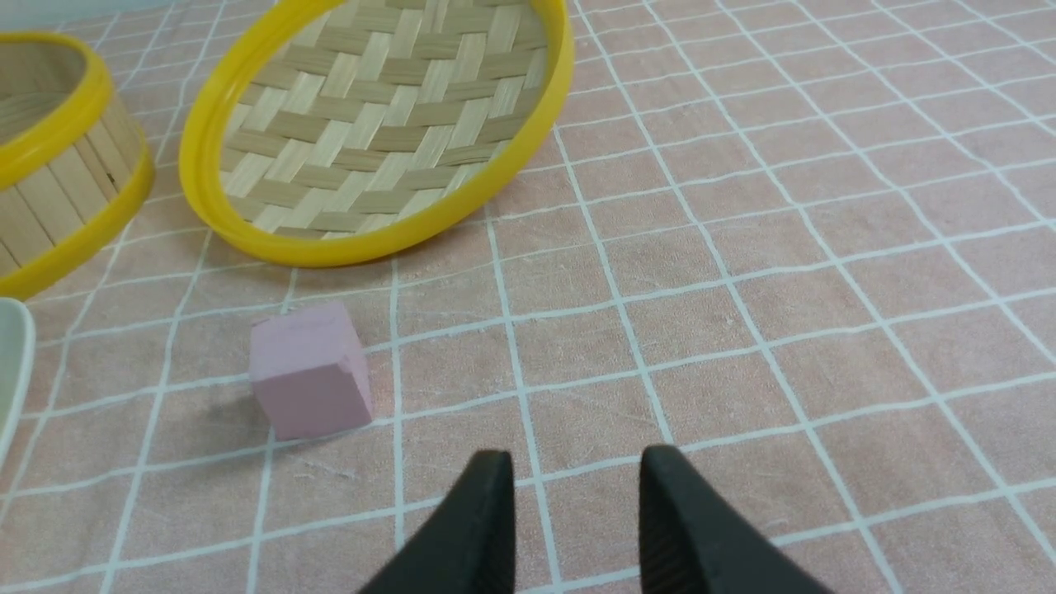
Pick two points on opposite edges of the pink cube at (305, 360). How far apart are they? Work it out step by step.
Real size ~ 4.7 cm
Edge pixels: (293, 313), (324, 434)
Size in the image = sqrt((324 - 293)**2 + (434 - 313)**2) = 125 px
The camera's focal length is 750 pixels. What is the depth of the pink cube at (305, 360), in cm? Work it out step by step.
Distance from the camera = focal length * real size / size in the image = 750 * 4.7 / 125 = 28.2 cm
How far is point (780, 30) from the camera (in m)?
0.501
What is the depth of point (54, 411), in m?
0.310
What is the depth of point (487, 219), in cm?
37.7
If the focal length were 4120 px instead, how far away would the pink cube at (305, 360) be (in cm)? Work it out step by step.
Distance from the camera = focal length * real size / size in the image = 4120 * 4.7 / 125 = 154.9 cm
